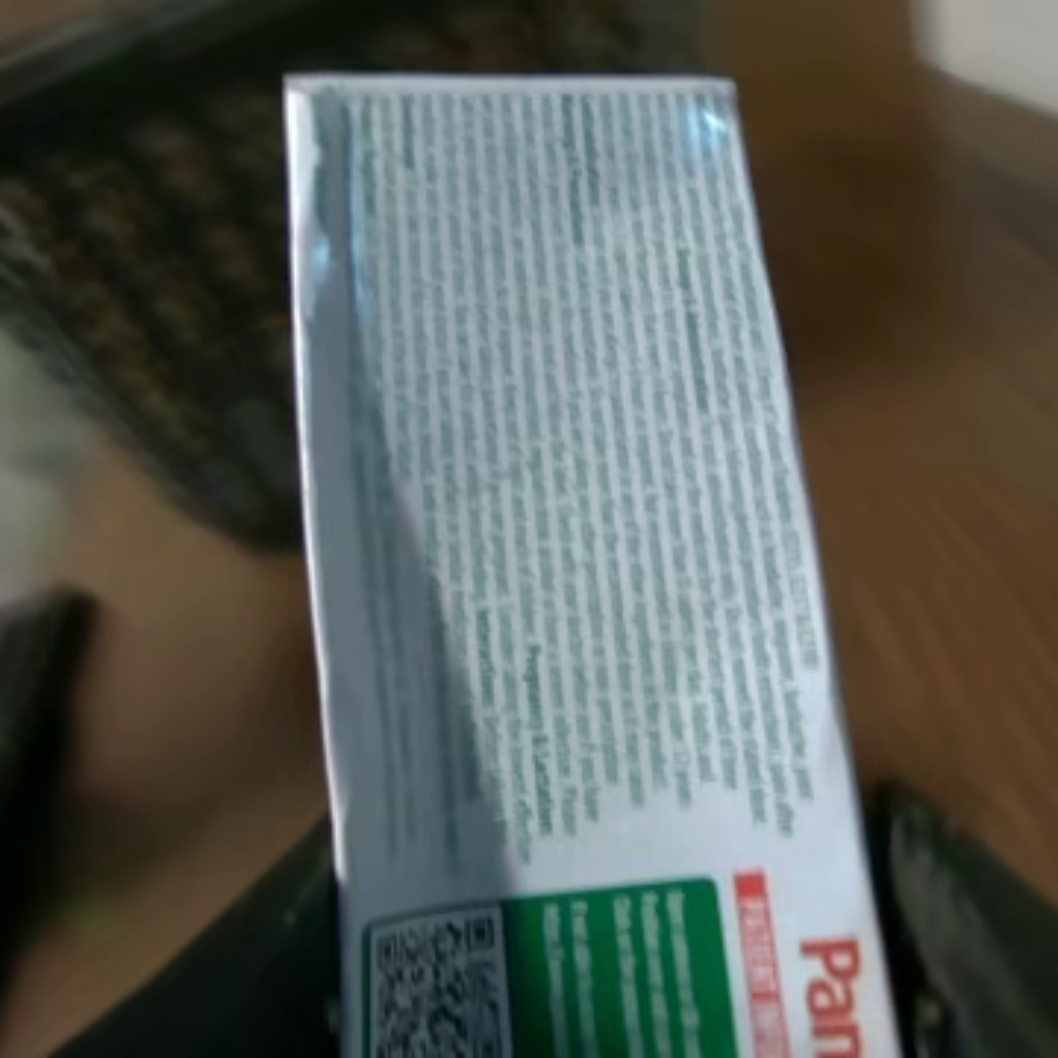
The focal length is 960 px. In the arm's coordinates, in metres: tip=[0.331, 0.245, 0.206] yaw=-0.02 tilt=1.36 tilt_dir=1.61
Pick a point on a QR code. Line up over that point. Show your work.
QR code: pixel (439, 988)
Spot straight below the gripper: (600, 875)
Gap right in the picture: about -0.011 m
Gap up in the picture: about -0.016 m
Picture right, in the arm's axes = (cos(yaw), sin(yaw)) = (cos(-0.02), sin(-0.02)) = (1.000, -0.020)
Picture up, in the arm's axes = (-sin(yaw), cos(yaw)) = (0.020, 1.000)
Move = gap right * picture right + gap up * picture up = -0.011 * (1.000, -0.020) + (-0.016) * (0.020, 1.000) = (-0.011, -0.016) m
Goal = tip + move = (0.331, 0.245) + (-0.011, -0.016) = (0.320, 0.229) m
Length of the move = sqrt((-0.011)^2 + (-0.016)^2) = 0.019 m
Lined up to begin with (within 0.02 m)? 0.019 < 0.02, so yes
